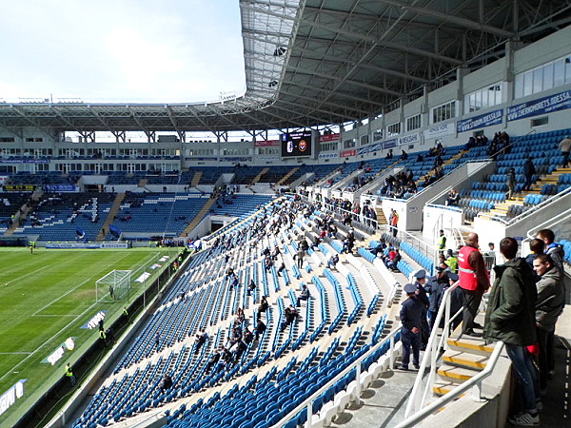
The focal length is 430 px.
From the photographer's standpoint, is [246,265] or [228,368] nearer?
[228,368]

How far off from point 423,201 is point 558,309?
1536 cm

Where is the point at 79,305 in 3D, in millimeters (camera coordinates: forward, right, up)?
(23375, -11278, -5027)

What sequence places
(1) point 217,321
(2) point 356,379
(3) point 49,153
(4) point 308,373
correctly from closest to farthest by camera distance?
(2) point 356,379
(4) point 308,373
(1) point 217,321
(3) point 49,153

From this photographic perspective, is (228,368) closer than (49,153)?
Yes

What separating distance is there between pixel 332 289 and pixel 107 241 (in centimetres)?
3555

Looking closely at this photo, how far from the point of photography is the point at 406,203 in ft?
61.6

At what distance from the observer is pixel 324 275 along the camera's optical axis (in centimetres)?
1636

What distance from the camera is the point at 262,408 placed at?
638 cm

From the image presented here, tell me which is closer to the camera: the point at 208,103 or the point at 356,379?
the point at 356,379

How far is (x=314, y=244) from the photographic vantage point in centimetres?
2097

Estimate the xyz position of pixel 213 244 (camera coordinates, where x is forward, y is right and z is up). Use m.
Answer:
(36.50, -6.14, -2.64)

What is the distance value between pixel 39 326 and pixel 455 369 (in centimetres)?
2072

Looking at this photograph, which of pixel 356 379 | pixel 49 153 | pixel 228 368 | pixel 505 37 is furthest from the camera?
pixel 49 153

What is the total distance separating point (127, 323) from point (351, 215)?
41.5ft

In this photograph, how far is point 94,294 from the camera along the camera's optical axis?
25.9m

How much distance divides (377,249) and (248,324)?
5.23 metres

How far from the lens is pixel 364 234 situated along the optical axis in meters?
19.9

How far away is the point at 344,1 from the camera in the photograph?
20.0 metres

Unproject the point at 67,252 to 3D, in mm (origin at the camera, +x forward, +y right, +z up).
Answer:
(39719, -20315, -3585)

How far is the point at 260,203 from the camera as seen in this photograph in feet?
153

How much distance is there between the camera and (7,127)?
5656 centimetres

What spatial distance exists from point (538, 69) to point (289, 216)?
57.8 ft
